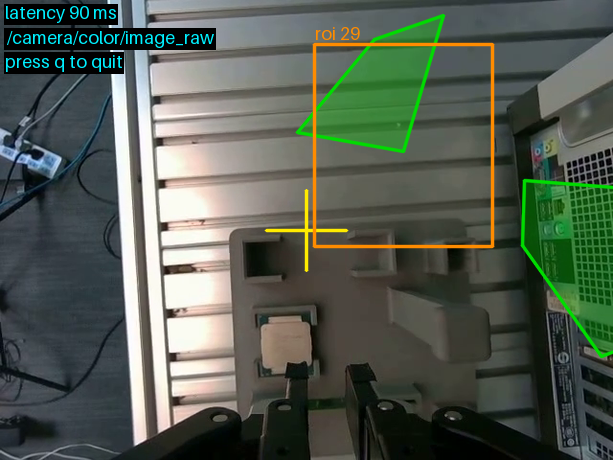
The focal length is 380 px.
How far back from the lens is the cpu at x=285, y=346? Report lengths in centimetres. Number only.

32.4

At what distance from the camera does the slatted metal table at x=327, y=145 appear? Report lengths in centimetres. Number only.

35.4

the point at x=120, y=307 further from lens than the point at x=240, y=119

yes

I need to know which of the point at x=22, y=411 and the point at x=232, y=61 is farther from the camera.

point at x=22, y=411

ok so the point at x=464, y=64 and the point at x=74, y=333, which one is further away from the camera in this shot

point at x=74, y=333

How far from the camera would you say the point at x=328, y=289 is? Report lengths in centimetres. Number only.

34.2

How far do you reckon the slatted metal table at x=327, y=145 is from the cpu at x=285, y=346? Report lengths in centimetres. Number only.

18.5

